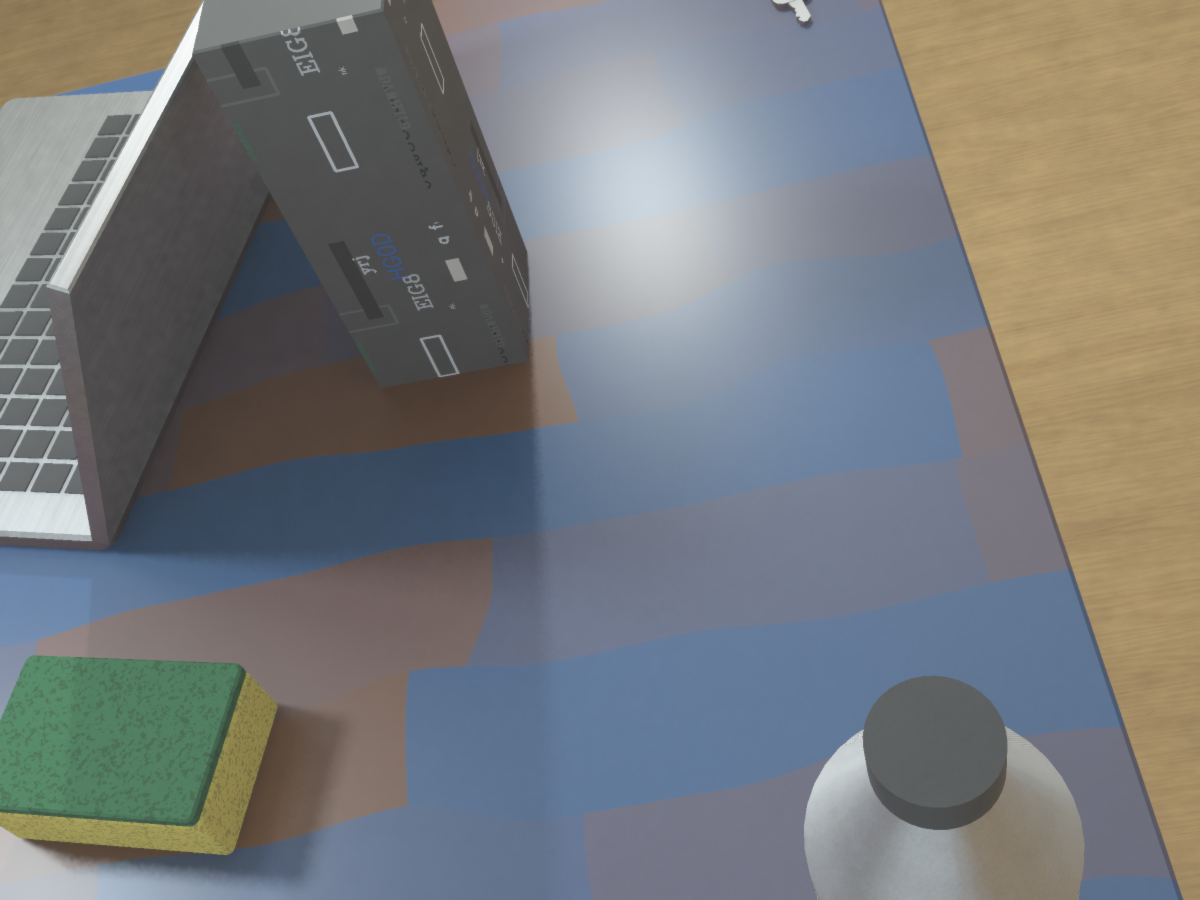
Can you tell how far the sponge near (132, 752) is from the camera? I need it in millimeters. -> 514 millimetres.
Which of the bottle near (941, 806) or the laptop near (109, 289) is the shorter distance from the camera? -> The bottle.
From this vantage point, how far off is the spot at (118, 624)? I need it in millimeters. -> 598 millimetres.
distance camera the box near (377, 175)
I need it in millimeters. -> 539 millimetres.
Estimate how far from the lens the spot at (713, 782) is. I need it in millimeters. -> 495 millimetres.
Work out how far the spot at (5, 447) is from the camera's viewpoint. I need it in millimeters. -> 660 millimetres.
